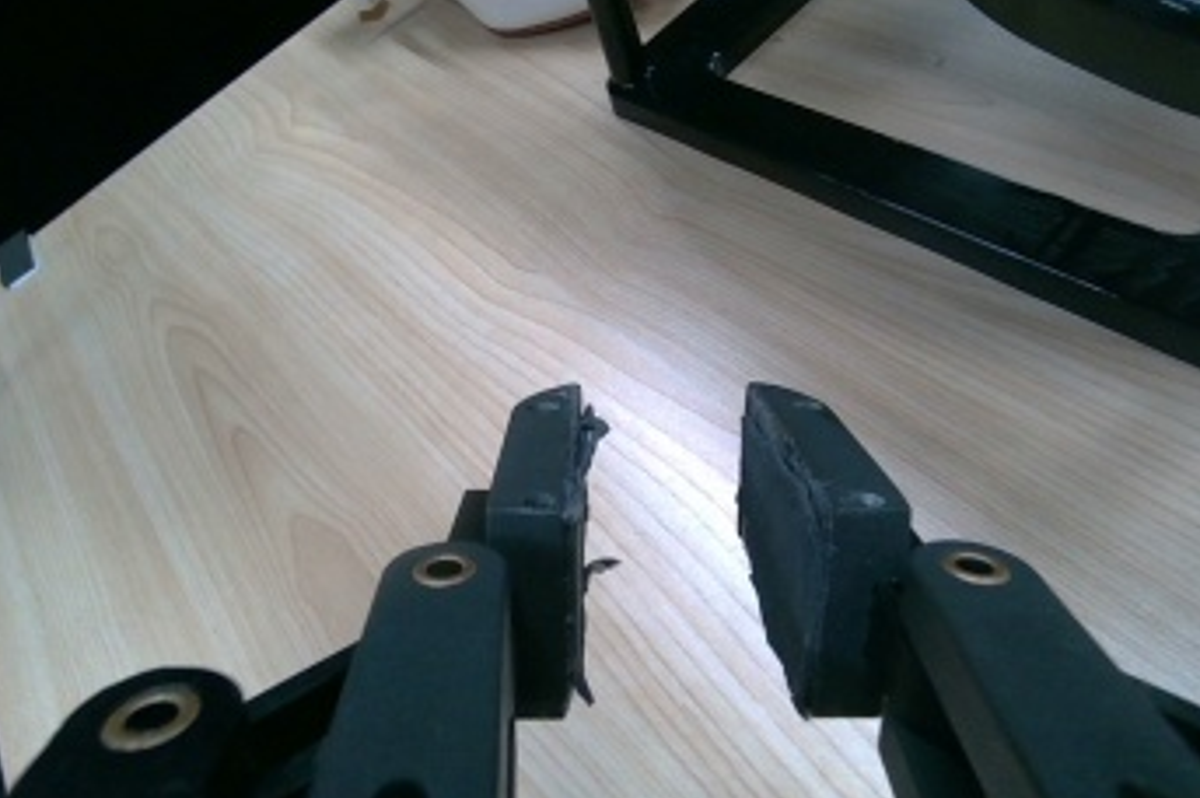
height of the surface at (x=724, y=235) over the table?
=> 0 mm
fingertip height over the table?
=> 110 mm
